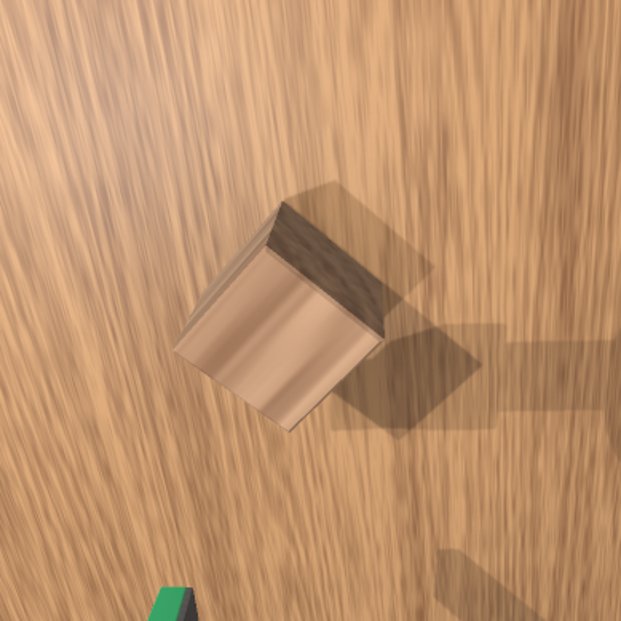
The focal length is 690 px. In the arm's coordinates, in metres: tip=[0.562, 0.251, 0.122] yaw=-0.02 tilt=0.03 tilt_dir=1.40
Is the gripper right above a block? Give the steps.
Block: pixel (284, 320)
Where the gripper would land: (413, 412)
Error right in the picture ≈ -0.027 m
Error up in the picture ≈ 0.040 m
Picture right, in the arm's axes = (cos(yaw), sin(yaw)) = (cos(-0.02), sin(-0.02)) = (1.000, -0.020)
Picture up, in the arm's axes = (-sin(yaw), cos(yaw)) = (0.020, 1.000)
Move = error right × picture right + error up × picture up = -0.027 × (1.000, -0.020) + 0.040 × (0.020, 1.000) = (-0.026, 0.041) m
Goal = tip + move = (0.562, 0.251) + (-0.026, 0.041) = (0.536, 0.292) m
Length of the move = √((-0.026)² + 0.041²) = 0.049 m
Lined up (within 0.02 m)? 0.049 ≥ 0.02, so no
